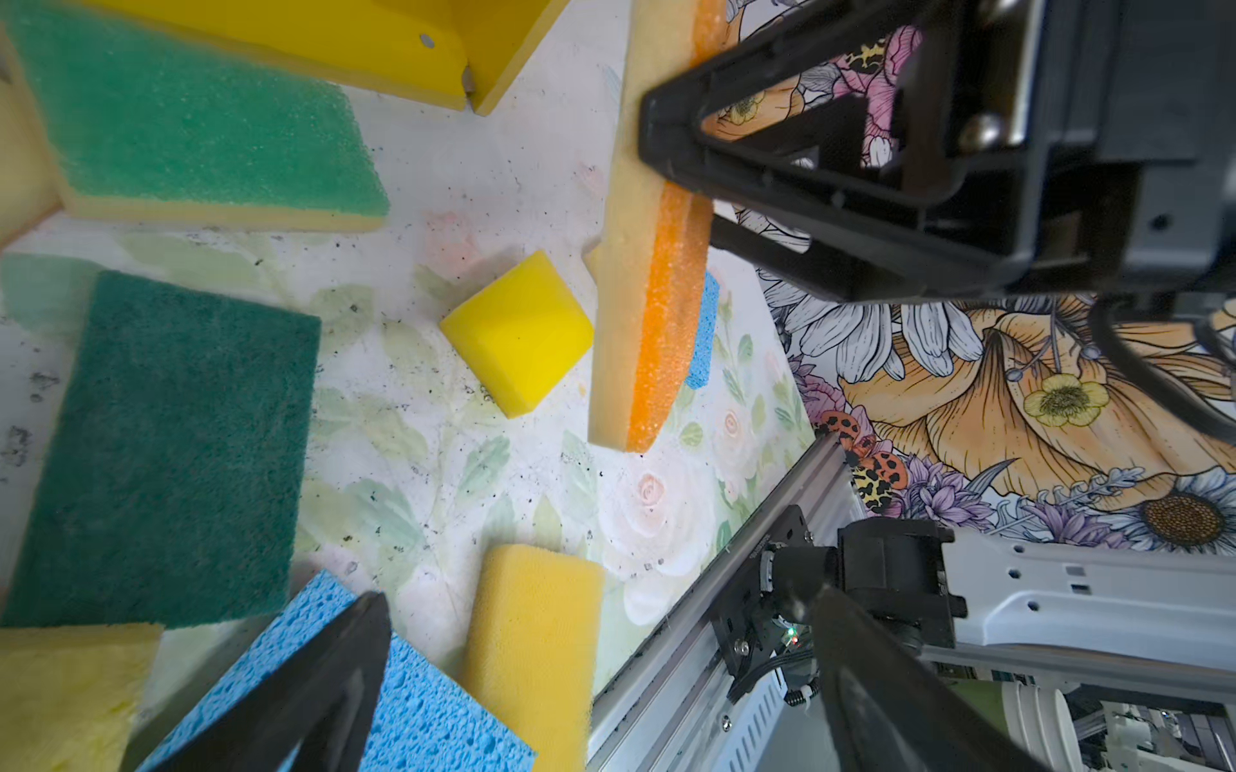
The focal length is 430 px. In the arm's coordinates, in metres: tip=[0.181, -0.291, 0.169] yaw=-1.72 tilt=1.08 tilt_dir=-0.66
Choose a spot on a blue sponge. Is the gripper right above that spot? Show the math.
Blue sponge: pixel (435, 730)
Where the gripper would land: (368, 600)
Gap right in the image ≈ 0.025 m
Gap up in the image ≈ -0.045 m
Image right, in the arm's axes = (cos(yaw), sin(yaw)) = (cos(-1.72), sin(-1.72)) = (-0.149, -0.989)
Image up, in the arm's axes = (-sin(yaw), cos(yaw)) = (0.989, -0.149)
Move = gap right · image right + gap up · image up = 0.025 · (-0.149, -0.989) + (-0.045) · (0.989, -0.149) = (-0.048, -0.018) m
Goal = tip + move = (0.181, -0.291) + (-0.048, -0.018) = (0.133, -0.309) m
Length of the move = √((-0.048)² + (-0.018)²) = 0.051 m
Lined up (within 0.02 m)? 0.051 ≥ 0.02, so no
